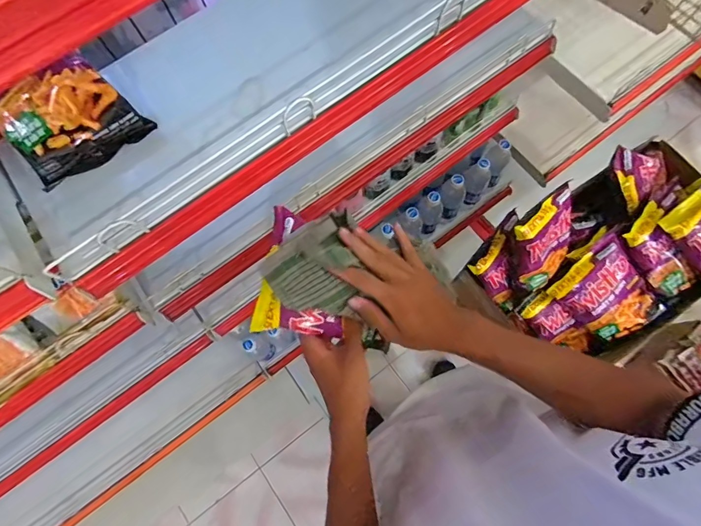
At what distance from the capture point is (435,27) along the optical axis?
0.490 metres

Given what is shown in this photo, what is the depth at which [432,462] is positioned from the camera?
0.419m

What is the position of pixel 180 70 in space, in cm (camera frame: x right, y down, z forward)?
(-24.0, -27.2, 54.4)

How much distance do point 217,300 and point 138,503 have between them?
3.169 feet

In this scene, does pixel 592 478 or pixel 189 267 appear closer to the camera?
pixel 592 478

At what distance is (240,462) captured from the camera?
1400 millimetres

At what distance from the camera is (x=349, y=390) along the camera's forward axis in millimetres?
440

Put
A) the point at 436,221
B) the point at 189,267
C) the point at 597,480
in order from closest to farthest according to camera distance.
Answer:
the point at 597,480
the point at 189,267
the point at 436,221

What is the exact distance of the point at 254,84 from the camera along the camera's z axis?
1.586ft

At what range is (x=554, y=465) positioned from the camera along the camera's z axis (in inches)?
11.81

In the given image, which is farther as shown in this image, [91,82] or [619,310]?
[619,310]

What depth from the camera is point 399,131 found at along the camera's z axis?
0.684 meters

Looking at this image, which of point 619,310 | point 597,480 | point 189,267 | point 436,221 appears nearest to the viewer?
point 597,480

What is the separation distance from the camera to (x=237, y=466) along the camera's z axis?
55.12 inches

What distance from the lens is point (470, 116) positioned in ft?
2.781

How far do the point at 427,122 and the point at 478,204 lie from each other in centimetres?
44.6

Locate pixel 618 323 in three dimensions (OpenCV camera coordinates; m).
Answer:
(0.484, 0.110, 0.697)

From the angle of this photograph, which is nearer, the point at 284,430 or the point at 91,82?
the point at 91,82

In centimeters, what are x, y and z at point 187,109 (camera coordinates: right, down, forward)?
(-22.3, -21.0, 52.7)

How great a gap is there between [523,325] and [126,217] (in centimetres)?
70.8

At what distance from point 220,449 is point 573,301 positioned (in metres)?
1.268

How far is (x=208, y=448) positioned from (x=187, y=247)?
3.493 feet

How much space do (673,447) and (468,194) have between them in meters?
0.815
